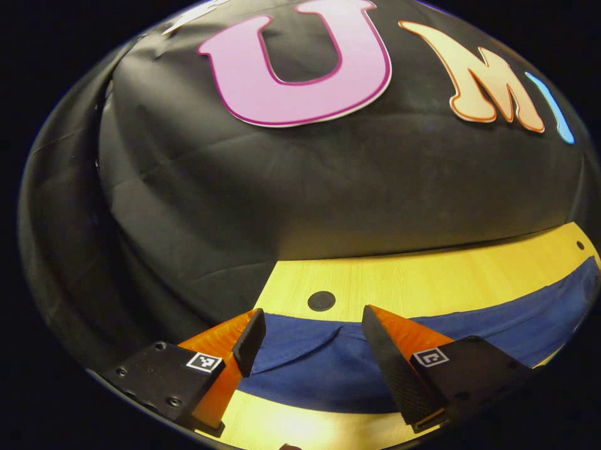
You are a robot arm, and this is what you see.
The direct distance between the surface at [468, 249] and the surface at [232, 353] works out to 0.40m.
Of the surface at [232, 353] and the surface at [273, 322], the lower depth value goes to the surface at [232, 353].
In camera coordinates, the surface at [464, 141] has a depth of 0.17m.
